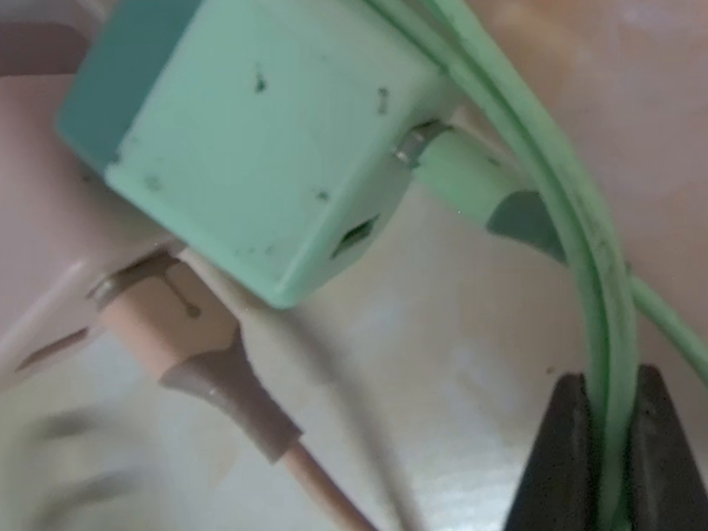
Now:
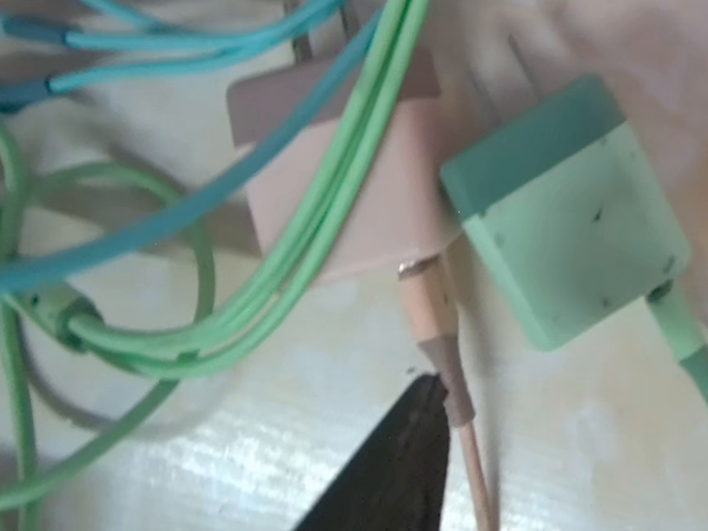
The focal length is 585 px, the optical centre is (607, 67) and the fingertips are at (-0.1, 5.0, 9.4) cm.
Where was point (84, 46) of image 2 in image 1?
out of view
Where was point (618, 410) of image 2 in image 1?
[497, 338]
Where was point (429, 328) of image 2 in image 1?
[162, 357]
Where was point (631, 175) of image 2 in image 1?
[275, 4]
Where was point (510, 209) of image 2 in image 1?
[148, 133]
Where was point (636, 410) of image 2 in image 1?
[516, 325]
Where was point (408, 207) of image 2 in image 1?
[36, 205]
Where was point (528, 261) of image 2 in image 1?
[201, 190]
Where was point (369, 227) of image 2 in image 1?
[7, 267]
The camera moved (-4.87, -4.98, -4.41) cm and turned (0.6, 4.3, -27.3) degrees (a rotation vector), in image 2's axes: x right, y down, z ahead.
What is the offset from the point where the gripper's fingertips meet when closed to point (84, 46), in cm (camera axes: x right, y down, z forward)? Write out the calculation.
Same point in image 1: out of view, so can't triangulate
Estimated depth ≈ 14.2 cm
Right of the camera = (x - centre x) · depth / focal length = (84 - 607) · 14.2 / 585 = -12.7 cm
Down from the camera = (y - centre y) · depth / focal length = (46 - 67) · 14.2 / 585 = -0.5 cm
Offset = (right, down, depth) - fingertips = (-12.7, -0.5, 14.2) - (-0.1, 5.0, 9.4) = (-12.6, -5.5, 4.8) cm
Would closing now pinch that exact spot? no
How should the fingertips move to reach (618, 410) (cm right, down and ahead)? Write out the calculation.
Same point in image 1: (497, 338)
Lens distortion: small
Corrected for the turn = (497, 338) rotated by (-0.6, -4.3, 27.3) degrees = (334, 259)
Disparity in x = 334 - 618 = -284 px
Pixels from centre = 334 - 607 = -273 px
Depth = (focal length · move right - pixels from centre · move ahead) / disparity = (585 · (-4.87) - (-273) · (-4.41)) / (-284) = (-2848.95 - 1203.93) / (-284) = -4052.88 / (-284) = 14.3 cm
Right of the camera ≈ 0.3 cm
Down from the camera ≈ 7.9 cm
Offset = (right, down, depth) - fingertips = (0.3, 7.9, 14.3) - (-0.1, 5.0, 9.4) = (0.4, 2.9, 4.9) cm
Would closing now pinch that exact spot? no
